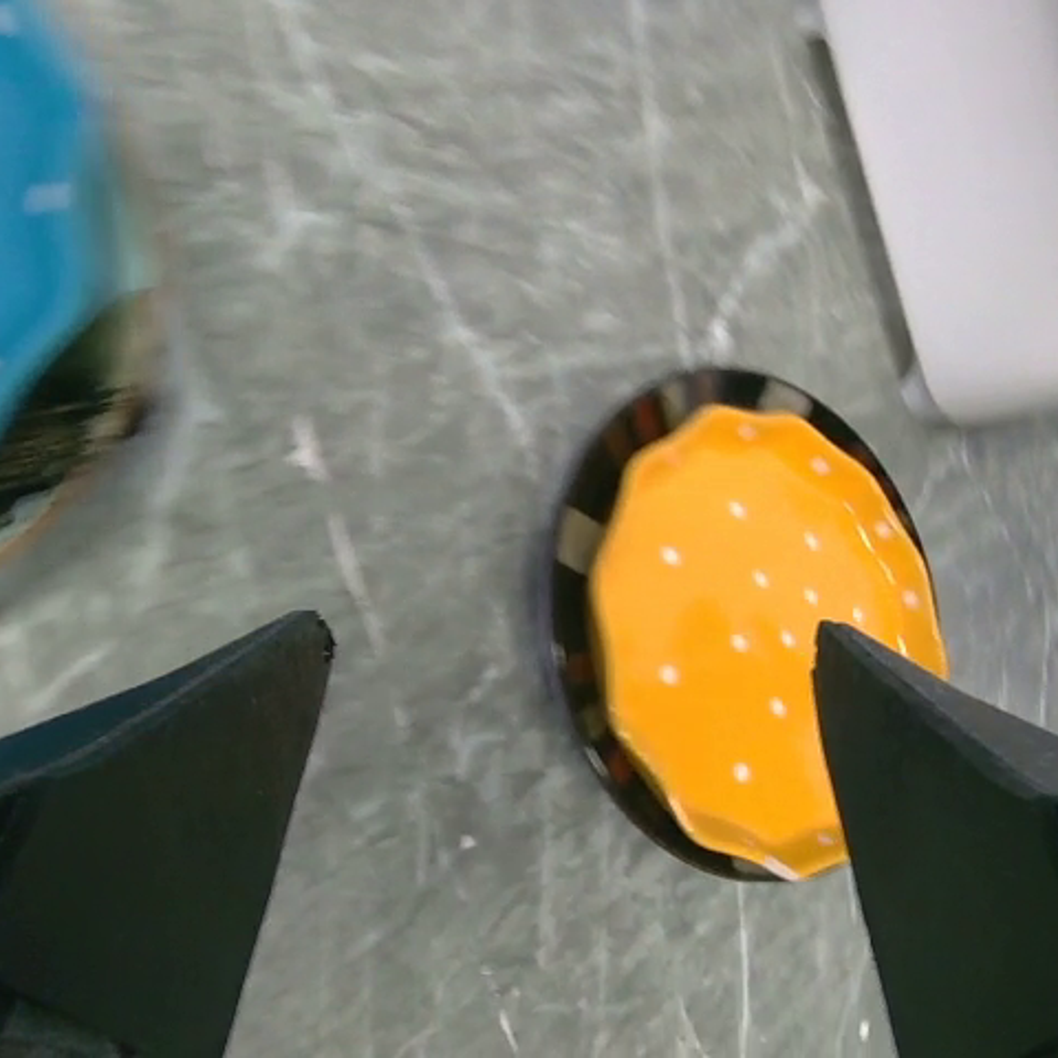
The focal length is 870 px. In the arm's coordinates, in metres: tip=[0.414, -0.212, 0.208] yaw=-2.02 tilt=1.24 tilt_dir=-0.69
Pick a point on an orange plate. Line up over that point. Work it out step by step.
Orange plate: pixel (750, 534)
Where the gripper would land: (282, 709)
Error right in the picture ≈ 0.178 m
Error up in the picture ≈ 0.082 m
Picture right, in the arm's axes = (cos(yaw), sin(yaw)) = (cos(-2.02), sin(-2.02)) = (-0.434, -0.901)
Picture up, in the arm's axes = (-sin(yaw), cos(yaw)) = (0.901, -0.434)
Move = error right × picture right + error up × picture up = 0.178 × (-0.434, -0.901) + 0.082 × (0.901, -0.434) = (-0.003, -0.196) m
Goal = tip + move = (0.414, -0.212) + (-0.003, -0.196) = (0.411, -0.408) m
Length of the move = √((-0.003)² + (-0.196)²) = 0.196 m
Lined up before moving (within 0.02 m)? 0.196 ≥ 0.02, so no
